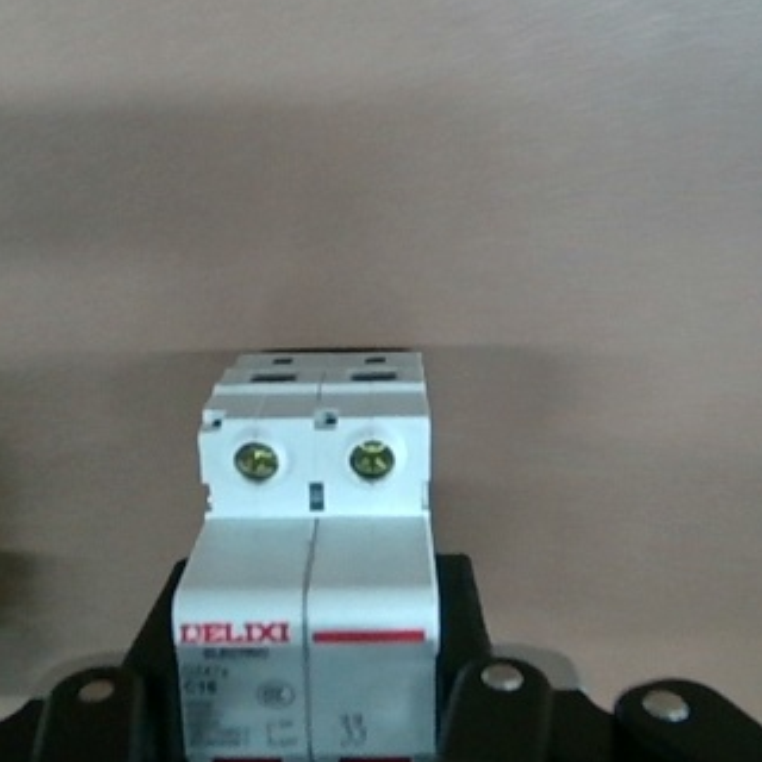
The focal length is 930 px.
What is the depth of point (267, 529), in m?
0.141
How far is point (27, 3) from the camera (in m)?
0.174
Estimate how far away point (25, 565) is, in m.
0.200
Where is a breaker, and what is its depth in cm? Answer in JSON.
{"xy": [310, 594], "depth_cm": 12.7}
